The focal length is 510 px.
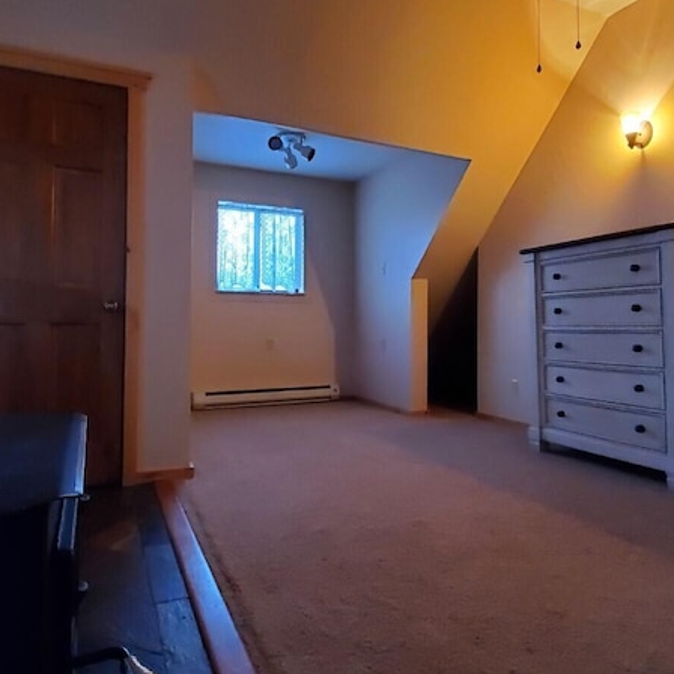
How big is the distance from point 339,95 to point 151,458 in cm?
227

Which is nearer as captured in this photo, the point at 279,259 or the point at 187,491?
the point at 187,491

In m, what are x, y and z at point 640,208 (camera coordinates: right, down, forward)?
(1.86, -0.79, 3.06)

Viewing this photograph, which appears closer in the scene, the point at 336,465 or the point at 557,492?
the point at 557,492

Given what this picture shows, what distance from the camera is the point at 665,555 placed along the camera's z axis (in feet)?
5.58

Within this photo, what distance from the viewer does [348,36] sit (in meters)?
2.71

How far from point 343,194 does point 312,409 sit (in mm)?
2279

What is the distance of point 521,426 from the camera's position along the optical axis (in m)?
3.90

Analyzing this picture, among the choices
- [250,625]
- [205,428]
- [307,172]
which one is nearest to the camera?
[250,625]

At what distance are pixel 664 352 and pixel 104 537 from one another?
8.28 ft

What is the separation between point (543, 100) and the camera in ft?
11.6

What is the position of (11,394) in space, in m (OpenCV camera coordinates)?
(-1.44, 0.25, 2.26)

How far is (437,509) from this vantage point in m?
2.15

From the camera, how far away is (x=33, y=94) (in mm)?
2231

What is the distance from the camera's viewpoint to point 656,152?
296 centimetres

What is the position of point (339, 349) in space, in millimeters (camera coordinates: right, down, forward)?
(23, 124, 5281)

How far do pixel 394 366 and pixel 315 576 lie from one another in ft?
10.6

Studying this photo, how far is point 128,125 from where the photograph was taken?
7.87 ft

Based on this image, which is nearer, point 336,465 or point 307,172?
point 336,465

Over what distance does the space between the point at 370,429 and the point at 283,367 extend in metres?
1.53

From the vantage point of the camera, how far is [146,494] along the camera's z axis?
2327mm

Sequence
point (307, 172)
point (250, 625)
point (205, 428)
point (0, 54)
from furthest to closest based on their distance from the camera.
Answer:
point (307, 172), point (205, 428), point (0, 54), point (250, 625)

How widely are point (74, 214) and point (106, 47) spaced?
79cm
